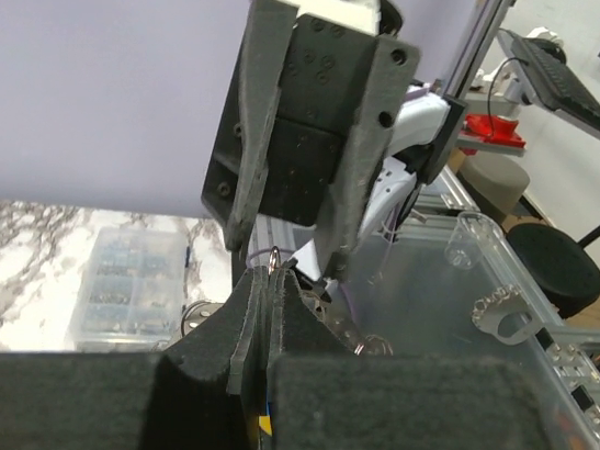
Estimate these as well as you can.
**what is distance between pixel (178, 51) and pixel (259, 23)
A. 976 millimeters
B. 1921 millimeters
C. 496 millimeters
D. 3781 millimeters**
C

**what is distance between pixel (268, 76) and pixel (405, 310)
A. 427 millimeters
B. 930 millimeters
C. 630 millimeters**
C

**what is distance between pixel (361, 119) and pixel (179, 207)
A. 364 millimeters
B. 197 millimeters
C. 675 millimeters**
C

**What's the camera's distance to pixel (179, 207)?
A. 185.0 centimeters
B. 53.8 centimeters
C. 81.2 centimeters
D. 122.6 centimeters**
C

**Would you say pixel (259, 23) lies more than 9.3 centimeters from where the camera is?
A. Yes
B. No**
A

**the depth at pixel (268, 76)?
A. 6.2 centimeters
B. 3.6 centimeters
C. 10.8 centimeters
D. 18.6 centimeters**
D

